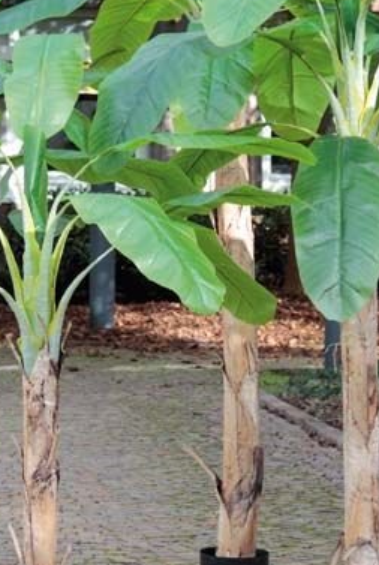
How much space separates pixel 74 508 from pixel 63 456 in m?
1.61

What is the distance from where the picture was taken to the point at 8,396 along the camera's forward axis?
42.7 ft

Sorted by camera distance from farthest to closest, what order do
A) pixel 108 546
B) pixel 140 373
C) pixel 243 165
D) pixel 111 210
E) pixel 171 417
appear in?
1. pixel 140 373
2. pixel 171 417
3. pixel 108 546
4. pixel 243 165
5. pixel 111 210

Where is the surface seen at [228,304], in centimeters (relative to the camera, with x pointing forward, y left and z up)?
(584, -14, -8)

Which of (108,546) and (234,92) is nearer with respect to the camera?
(234,92)

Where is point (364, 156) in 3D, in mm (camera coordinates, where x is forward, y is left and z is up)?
(5074, -561, 403)

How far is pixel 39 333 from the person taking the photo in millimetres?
5032

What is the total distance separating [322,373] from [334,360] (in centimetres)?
18

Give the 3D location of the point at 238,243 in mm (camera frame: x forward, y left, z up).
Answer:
(6557, -204, 161)

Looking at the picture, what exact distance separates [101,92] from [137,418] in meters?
6.95

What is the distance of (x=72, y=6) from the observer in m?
5.57

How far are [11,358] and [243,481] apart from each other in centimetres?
900

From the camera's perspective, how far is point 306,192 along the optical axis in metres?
4.98

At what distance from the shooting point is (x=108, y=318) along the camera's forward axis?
17.1 meters

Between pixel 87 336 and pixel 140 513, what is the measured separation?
8143mm

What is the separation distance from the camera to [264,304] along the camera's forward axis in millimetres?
5809

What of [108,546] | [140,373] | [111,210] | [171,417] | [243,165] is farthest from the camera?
[140,373]

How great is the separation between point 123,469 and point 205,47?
16.6ft

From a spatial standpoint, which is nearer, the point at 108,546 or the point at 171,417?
the point at 108,546

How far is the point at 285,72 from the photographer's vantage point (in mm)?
6289

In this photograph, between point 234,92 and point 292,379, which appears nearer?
point 234,92

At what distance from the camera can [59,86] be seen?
494 centimetres

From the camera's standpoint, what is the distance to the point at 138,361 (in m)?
15.2
